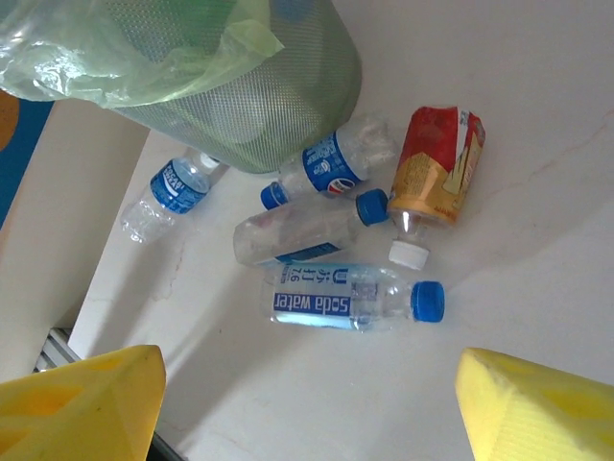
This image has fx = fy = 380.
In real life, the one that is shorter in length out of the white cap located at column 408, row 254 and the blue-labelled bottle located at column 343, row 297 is the white cap.
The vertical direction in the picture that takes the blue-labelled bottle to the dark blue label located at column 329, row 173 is up.
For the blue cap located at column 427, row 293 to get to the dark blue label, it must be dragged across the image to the left.
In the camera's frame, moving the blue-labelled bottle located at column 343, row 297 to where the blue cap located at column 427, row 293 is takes 62 millimeters right, 7 millimeters up and 21 millimeters back.
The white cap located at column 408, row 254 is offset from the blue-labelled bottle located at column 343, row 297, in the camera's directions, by 52 millimeters right, 35 millimeters up and 2 millimeters back.
